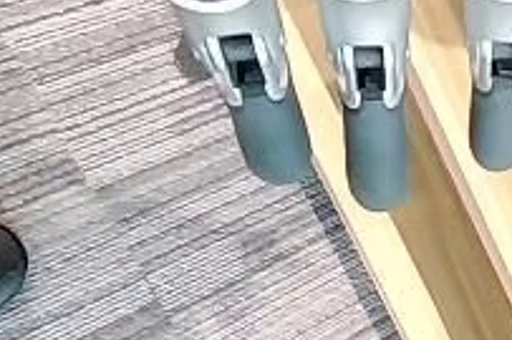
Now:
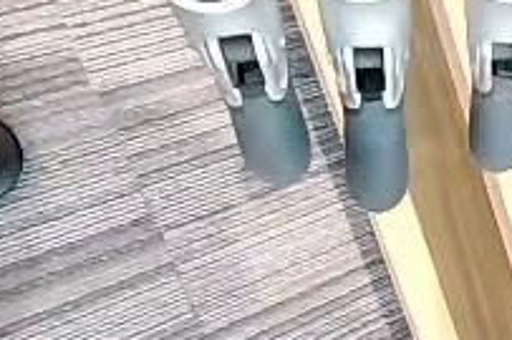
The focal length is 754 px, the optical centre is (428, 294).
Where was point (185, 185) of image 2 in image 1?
[187, 267]
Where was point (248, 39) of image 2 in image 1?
on the gripper
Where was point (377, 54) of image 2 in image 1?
on the gripper
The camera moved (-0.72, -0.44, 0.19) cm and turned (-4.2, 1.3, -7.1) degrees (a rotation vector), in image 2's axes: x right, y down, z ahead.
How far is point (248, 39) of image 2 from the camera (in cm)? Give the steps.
Same point in image 1: it moves with the camera, so can't triangulate
Depth ≈ 12.2 cm
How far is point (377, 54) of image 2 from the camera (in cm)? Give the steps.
Same point in image 1: it moves with the camera, so can't triangulate
Depth ≈ 13.3 cm
